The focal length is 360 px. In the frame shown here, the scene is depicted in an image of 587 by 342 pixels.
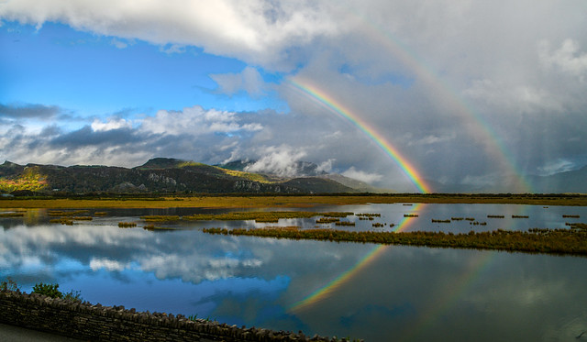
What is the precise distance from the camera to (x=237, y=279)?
2598 centimetres

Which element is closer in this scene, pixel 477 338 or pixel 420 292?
pixel 477 338

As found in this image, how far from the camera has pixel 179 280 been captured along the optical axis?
26.0 m

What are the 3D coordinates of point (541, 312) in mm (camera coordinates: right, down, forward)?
(12876, 7331, 18766)

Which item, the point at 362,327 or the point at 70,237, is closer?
the point at 362,327

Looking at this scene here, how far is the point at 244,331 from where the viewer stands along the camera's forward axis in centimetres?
1093

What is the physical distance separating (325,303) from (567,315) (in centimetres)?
1216

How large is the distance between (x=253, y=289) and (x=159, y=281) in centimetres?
734

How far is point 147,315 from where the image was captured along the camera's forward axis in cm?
1214

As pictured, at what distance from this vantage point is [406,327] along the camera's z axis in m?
17.1

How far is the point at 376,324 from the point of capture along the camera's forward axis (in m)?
17.5

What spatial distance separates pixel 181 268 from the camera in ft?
97.3

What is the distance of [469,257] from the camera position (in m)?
33.1

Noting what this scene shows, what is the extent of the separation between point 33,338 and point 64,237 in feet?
127

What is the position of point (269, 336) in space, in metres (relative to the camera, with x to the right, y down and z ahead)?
(-0.71, 4.87, 10.61)

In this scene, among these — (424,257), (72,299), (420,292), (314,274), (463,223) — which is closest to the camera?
(72,299)

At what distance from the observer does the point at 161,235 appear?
158 feet

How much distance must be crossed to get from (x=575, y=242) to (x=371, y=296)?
28.1 metres

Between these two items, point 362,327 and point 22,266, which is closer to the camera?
point 362,327

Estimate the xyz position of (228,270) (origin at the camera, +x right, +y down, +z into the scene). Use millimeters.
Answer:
(-5127, 7855, 28672)

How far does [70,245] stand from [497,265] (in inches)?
1703

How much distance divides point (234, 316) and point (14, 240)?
129 ft

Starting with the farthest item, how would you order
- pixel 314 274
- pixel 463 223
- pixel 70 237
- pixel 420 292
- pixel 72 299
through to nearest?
pixel 463 223, pixel 70 237, pixel 314 274, pixel 420 292, pixel 72 299
